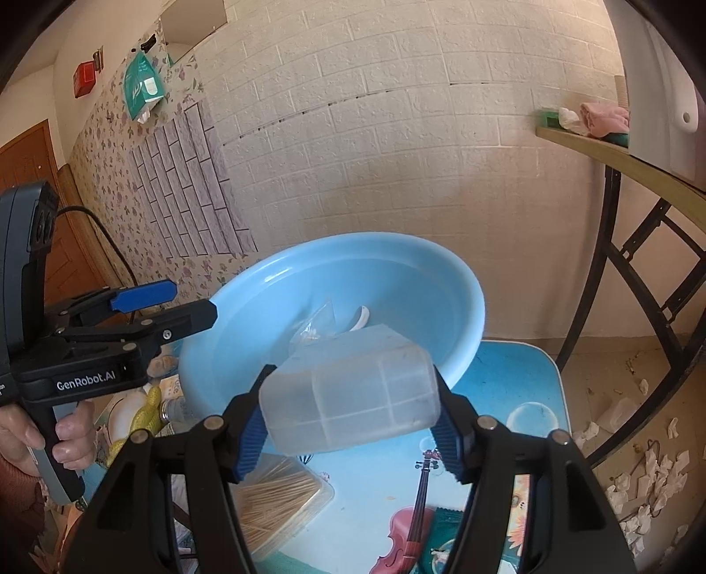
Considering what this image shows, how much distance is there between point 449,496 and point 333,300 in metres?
0.245

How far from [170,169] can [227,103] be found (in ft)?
1.319

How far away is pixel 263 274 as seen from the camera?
0.984 ft

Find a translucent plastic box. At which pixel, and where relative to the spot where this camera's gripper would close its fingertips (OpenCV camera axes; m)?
[353,402], offset (0.000, 0.001, -0.037)

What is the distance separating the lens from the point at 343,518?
0.149 meters

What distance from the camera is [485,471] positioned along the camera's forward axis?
5.3cm

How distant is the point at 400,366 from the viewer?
9.6 cm

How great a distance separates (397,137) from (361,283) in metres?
0.446

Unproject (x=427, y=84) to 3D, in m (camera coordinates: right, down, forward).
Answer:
(0.173, -0.477, 0.447)

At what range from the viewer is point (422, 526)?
132 mm

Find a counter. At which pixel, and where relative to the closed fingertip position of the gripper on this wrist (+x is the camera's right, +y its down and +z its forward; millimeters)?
(521, 380), offset (159, 40, 79)

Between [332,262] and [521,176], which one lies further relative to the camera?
[521,176]

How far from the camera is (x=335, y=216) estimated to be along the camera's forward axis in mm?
743

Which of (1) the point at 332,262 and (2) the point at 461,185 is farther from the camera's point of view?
(2) the point at 461,185

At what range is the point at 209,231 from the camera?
3.083 feet

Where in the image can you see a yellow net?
(145, 415)

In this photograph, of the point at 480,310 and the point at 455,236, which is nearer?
the point at 480,310

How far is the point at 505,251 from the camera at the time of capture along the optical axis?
0.634 meters

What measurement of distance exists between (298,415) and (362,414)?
0.023m

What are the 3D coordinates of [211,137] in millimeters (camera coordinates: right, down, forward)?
(-449, -518, 679)
